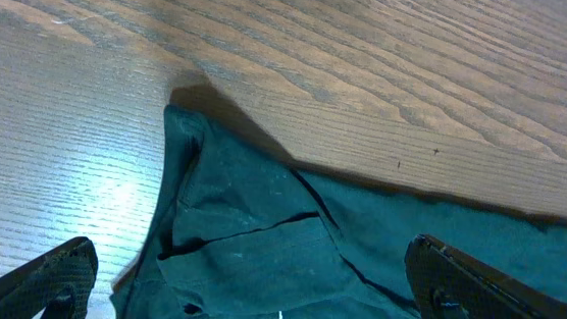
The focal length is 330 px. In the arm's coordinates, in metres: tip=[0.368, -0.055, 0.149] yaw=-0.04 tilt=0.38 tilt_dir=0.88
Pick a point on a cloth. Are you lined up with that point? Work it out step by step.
Cloth: pixel (275, 244)
Going straight down, the gripper lands at: (202, 155)
Gap right in the image: about 0.054 m
Gap up in the image: about -0.071 m
Image right, in the arm's axes = (cos(yaw), sin(yaw)) = (cos(-0.04), sin(-0.04)) = (0.999, -0.040)
Image up, in the arm's axes = (-sin(yaw), cos(yaw)) = (0.040, 0.999)
Move = gap right * image right + gap up * image up = 0.054 * (0.999, -0.040) + (-0.071) * (0.040, 0.999) = (0.051, -0.073) m
Goal = tip + move = (0.368, -0.055) + (0.051, -0.073) = (0.419, -0.128) m
Distance to move = sqrt(0.051^2 + (-0.073)^2) = 0.089 m
Lined up (within 0.02 m)? 0.089 >= 0.02, so no
